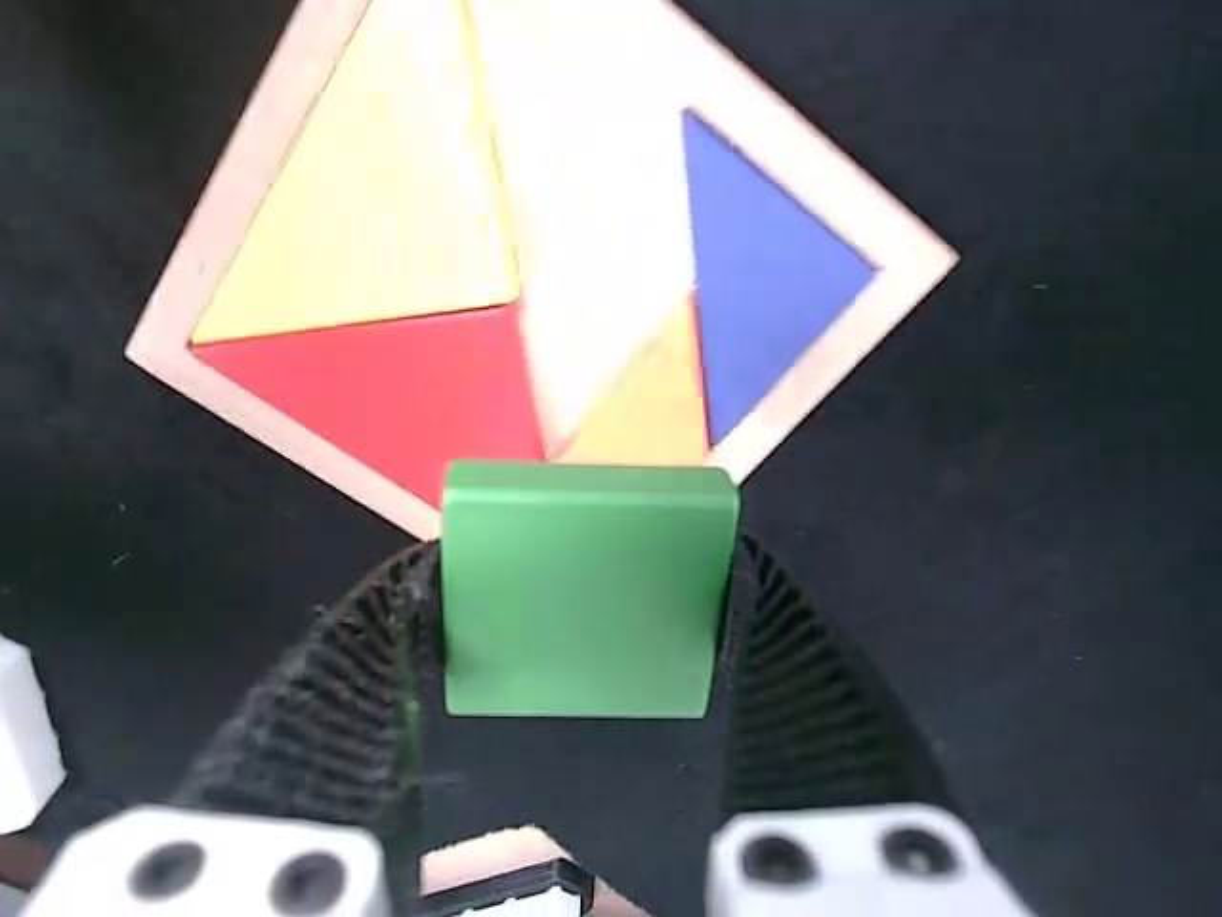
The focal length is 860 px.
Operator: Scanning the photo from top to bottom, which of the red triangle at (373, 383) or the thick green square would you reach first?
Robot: The red triangle.
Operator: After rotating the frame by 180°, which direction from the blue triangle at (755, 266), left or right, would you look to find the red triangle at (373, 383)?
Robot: Right.
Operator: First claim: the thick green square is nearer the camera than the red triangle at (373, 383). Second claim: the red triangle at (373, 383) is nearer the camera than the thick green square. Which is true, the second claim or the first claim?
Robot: The first claim.
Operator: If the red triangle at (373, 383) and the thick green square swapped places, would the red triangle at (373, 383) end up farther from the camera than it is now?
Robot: No.
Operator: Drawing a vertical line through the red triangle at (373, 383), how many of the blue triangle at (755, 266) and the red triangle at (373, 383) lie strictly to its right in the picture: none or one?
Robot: One.
